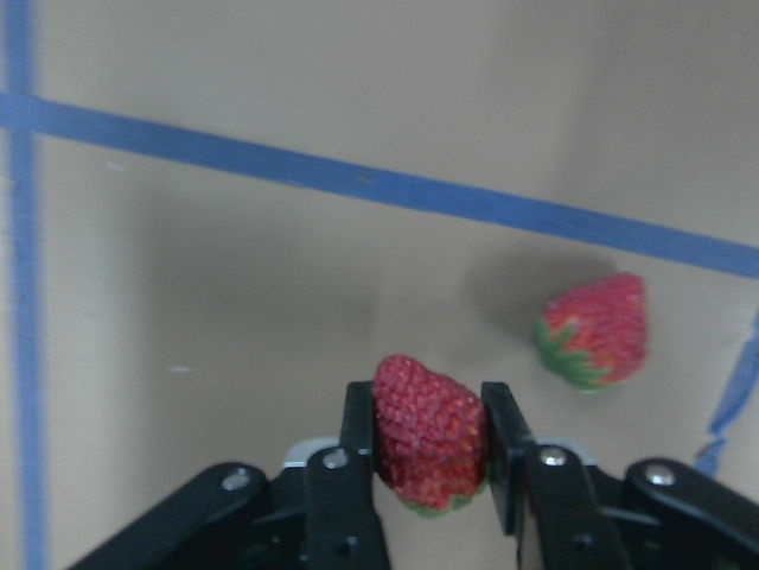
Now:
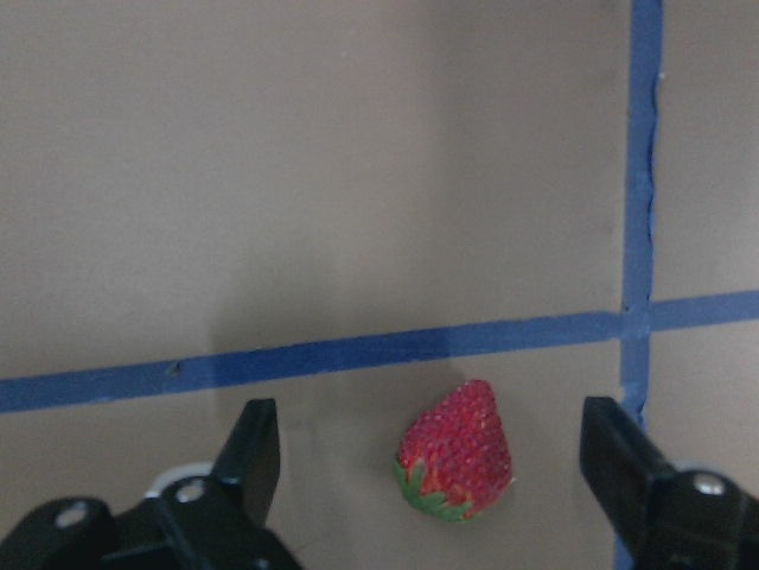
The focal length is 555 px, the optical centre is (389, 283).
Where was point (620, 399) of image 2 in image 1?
[747, 338]
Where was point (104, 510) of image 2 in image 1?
on the gripper
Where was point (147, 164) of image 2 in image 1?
out of view
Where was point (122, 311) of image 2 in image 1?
[340, 105]
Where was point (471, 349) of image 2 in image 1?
[632, 245]
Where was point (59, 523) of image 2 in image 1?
on the gripper
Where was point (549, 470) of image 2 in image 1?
[657, 384]
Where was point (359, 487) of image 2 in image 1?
[486, 343]
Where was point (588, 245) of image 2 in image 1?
out of view
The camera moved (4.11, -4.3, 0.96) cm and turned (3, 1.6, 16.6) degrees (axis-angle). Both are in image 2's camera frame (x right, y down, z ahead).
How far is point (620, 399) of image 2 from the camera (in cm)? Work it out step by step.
Same point in image 1: (747, 338)
Lens distortion: small
With the camera's turn undone = (747, 338) rotated by (-3, -1.6, -16.6) degrees = (731, 265)
Parallax in y = 265 - 399 = -134 px
Pixels from centre = 265 - 283 = -18 px
Depth = (focal length * move down - pixels from centre * move ahead) / parallax = (555 * (-4.3) - (-18) * 0.96) / (-134) = (-2386.5 - (-17.28)) / (-134) = -2369.22 / (-134) = 17.7 cm
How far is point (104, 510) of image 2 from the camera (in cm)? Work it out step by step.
Same point in image 1: it moves with the camera, so can't triangulate
Depth ~ 10.2 cm
